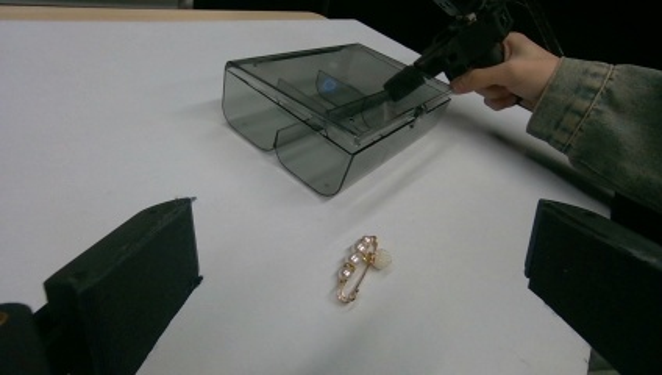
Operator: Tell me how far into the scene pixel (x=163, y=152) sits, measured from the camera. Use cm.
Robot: Around 23.2 centimeters.
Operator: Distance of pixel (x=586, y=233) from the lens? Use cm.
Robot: 7.1 centimeters.
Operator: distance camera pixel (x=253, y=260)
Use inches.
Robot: Maybe 7.4 inches.
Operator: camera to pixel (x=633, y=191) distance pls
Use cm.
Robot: It's about 33.1 centimeters away.
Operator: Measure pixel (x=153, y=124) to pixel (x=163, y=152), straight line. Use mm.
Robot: It's about 35 millimeters.
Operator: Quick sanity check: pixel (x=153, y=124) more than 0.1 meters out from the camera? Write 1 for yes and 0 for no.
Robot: 1
